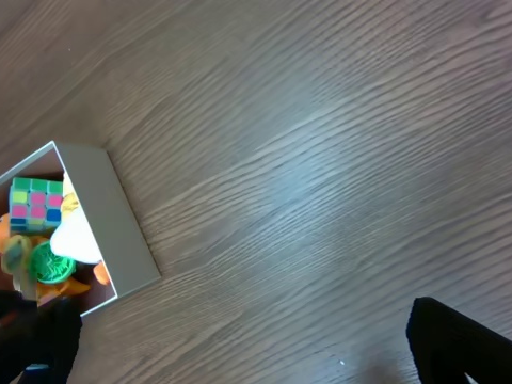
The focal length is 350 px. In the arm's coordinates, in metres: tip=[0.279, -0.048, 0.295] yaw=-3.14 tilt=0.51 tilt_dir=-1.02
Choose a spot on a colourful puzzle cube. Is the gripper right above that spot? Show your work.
Colourful puzzle cube: at (34, 192)
Where the gripper would land: (316, 223)
Offset right in the picture: about -0.340 m
Offset up in the picture: about 0.033 m
Picture right, in the arm's axes = (cos(yaw), sin(yaw)) = (cos(-3.14), sin(-3.14)) = (-1.000, -0.002)
Picture up, in the arm's axes = (-sin(yaw), cos(yaw)) = (0.002, -1.000)
Move = offset right * picture right + offset up * picture up = -0.340 * (-1.000, -0.002) + 0.033 * (0.002, -1.000) = (0.340, -0.032) m
Goal = tip + move = (0.279, -0.048) + (0.340, -0.032) = (0.619, -0.080) m
Length of the move = sqrt(0.340^2 + (-0.032)^2) = 0.342 m
Lined up (within 0.02 m)? 0.342 >= 0.02, so no
